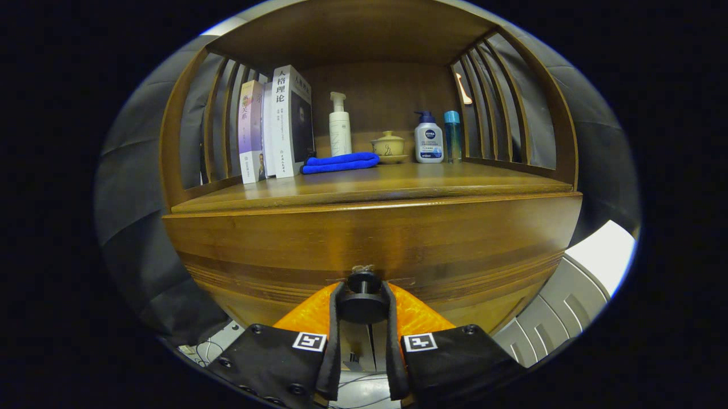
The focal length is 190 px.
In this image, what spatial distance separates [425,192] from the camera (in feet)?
0.450

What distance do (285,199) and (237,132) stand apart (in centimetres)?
25.1

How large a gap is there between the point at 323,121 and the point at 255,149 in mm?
225

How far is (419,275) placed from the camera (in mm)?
144

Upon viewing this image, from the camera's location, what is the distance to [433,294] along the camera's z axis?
0.147 metres

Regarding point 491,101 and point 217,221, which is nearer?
point 217,221

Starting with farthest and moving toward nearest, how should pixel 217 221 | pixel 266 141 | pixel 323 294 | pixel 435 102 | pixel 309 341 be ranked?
pixel 435 102
pixel 266 141
pixel 217 221
pixel 323 294
pixel 309 341

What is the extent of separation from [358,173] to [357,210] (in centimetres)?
13.6

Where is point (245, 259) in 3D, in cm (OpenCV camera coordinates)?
(-12.3, 6.4, 15.7)

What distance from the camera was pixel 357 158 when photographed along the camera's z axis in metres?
0.320

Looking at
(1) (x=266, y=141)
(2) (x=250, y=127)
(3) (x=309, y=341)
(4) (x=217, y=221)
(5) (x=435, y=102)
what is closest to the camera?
(3) (x=309, y=341)

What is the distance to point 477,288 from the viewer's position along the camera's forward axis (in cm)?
14.5

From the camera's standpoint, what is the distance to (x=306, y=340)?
0.194 feet

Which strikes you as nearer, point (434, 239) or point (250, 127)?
point (434, 239)

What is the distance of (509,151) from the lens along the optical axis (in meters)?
0.255

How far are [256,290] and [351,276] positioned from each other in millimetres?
125

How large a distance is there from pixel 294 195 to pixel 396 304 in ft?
0.396

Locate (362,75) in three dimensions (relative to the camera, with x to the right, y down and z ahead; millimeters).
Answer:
(-7, -414, 400)

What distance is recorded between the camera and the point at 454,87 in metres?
0.390

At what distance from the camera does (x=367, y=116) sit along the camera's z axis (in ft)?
1.441

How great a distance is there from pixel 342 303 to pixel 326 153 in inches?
16.80

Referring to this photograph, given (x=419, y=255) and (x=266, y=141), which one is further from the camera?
(x=266, y=141)

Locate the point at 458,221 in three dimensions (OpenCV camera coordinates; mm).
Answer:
(73, 15, 131)
